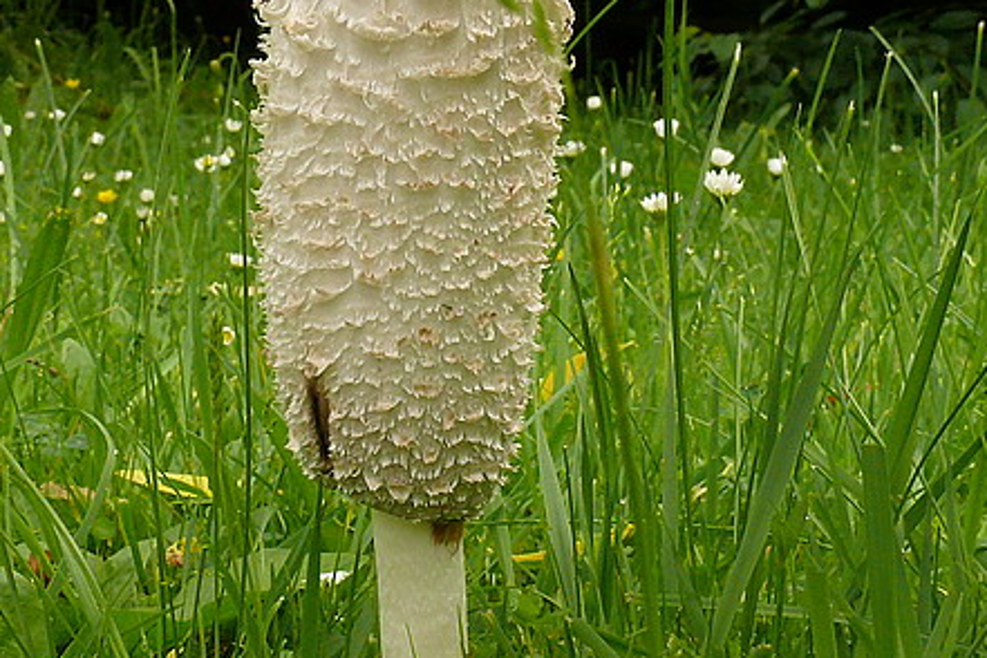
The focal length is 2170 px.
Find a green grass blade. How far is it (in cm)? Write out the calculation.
Position in the image: (775, 477)
Edge pixels: (717, 643), (847, 276)
Size in pixels = sqrt((847 - 717)^2 + (643 - 276)^2) = 389 px
Actual size: about 7.1 cm
Distance from the camera = focal length * actual size / size in pixels = 2170 * 7.1 / 389 = 39.6 cm
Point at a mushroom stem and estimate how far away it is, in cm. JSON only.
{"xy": [424, 650], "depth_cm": 43.1}
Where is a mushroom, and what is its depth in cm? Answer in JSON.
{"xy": [417, 171], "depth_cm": 38.4}
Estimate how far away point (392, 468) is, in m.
0.41
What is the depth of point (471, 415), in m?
0.40
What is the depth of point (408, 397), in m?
0.40
